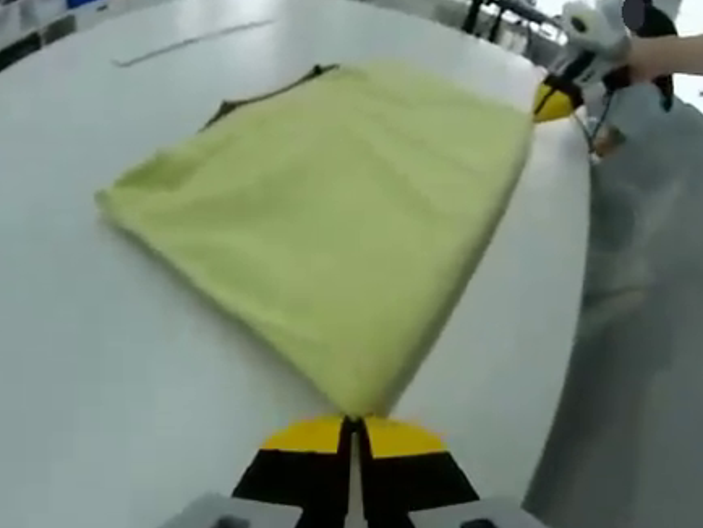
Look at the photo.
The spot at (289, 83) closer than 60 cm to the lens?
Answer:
Yes
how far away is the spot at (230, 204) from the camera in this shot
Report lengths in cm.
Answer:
17.9 cm
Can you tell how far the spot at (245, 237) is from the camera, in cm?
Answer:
16.6 cm
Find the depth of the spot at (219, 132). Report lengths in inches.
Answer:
9.0 in
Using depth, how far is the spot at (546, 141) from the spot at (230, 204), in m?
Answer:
0.352 m
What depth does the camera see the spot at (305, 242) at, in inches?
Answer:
6.6 in
